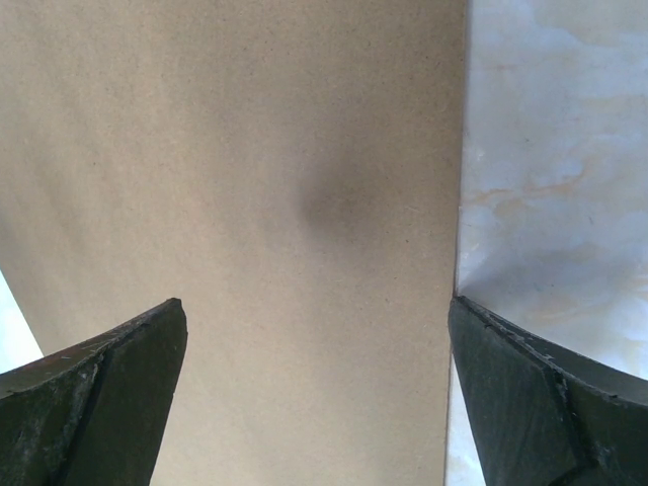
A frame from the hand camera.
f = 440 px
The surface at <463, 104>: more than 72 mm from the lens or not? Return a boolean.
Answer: true
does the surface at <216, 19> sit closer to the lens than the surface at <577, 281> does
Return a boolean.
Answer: false
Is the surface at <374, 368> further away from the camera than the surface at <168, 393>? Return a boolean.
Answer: true
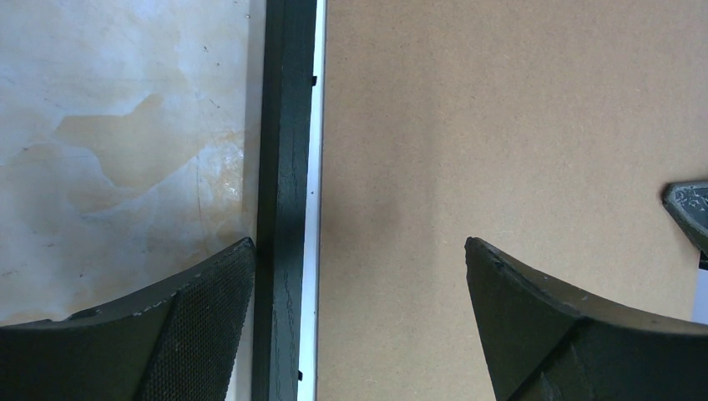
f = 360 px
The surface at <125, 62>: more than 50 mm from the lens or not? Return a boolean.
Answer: true
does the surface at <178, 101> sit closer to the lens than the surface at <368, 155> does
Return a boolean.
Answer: true
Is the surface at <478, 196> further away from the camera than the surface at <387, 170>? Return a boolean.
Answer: true
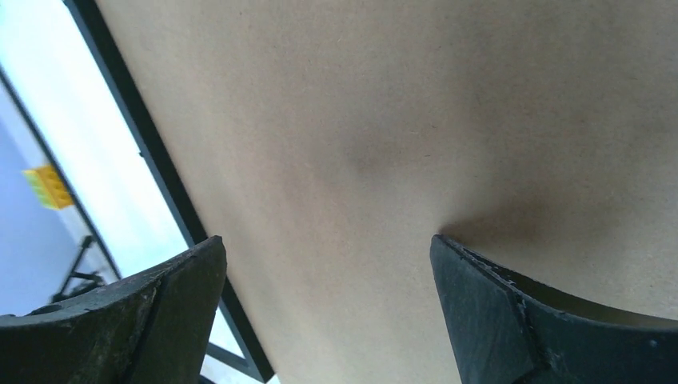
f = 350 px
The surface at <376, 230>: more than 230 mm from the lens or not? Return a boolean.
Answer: false
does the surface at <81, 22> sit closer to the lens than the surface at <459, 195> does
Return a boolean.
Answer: false
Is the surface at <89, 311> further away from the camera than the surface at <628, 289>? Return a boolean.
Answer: false
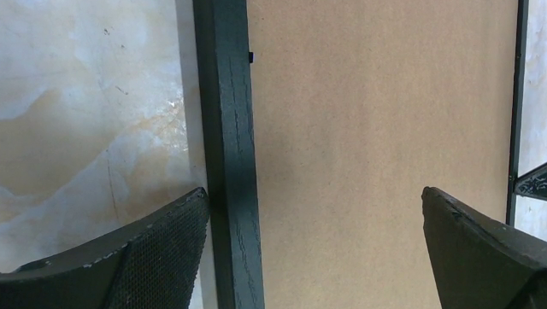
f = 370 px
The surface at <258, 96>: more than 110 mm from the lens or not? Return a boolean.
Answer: true
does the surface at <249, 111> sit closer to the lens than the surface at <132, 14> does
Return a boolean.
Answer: false
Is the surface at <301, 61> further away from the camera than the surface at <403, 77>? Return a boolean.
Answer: false
